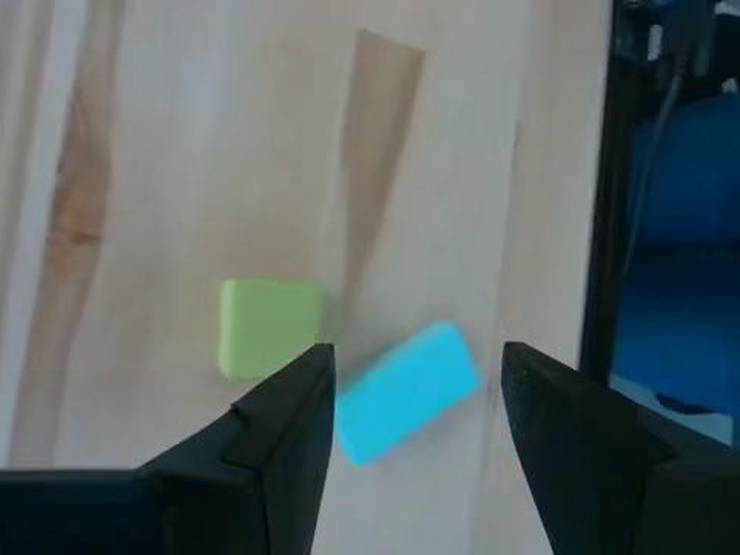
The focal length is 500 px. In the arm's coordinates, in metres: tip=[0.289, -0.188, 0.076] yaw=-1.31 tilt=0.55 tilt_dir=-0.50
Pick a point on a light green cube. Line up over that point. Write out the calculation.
Light green cube: at (265, 327)
Where the gripper would land: (315, 341)
Gap right in the image: about -0.019 m
Gap up in the image: about 0.006 m
Image right, in the arm's axes = (cos(yaw), sin(yaw)) = (cos(-1.31), sin(-1.31)) = (0.258, -0.966)
Image up, in the arm's axes = (-sin(yaw), cos(yaw)) = (0.966, 0.258)
Move = gap right * image right + gap up * image up = -0.019 * (0.258, -0.966) + 0.006 * (0.966, 0.258) = (0.001, 0.020) m
Goal = tip + move = (0.289, -0.188) + (0.001, 0.020) = (0.290, -0.168) m
Length of the move = sqrt(0.001^2 + 0.020^2) = 0.02002 m
Lined up already (within 0.02 m)? 0.02002 >= 0.02, so no
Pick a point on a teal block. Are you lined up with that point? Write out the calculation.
Teal block: at (407, 392)
Where the gripper would land: (315, 341)
Gap right in the image: about 0.032 m
Gap up in the image: about -0.020 m
Image right, in the arm's axes = (cos(yaw), sin(yaw)) = (cos(-1.31), sin(-1.31)) = (0.258, -0.966)
Image up, in the arm's axes = (-sin(yaw), cos(yaw)) = (0.966, 0.258)
Move = gap right * image right + gap up * image up = 0.032 * (0.258, -0.966) + (-0.020) * (0.966, 0.258) = (-0.011, -0.036) m
Goal = tip + move = (0.289, -0.188) + (-0.011, -0.036) = (0.278, -0.224) m
Length of the move = sqrt((-0.011)^2 + (-0.036)^2) = 0.038 m
Lined up (within 0.02 m)? 0.038 >= 0.02, so no
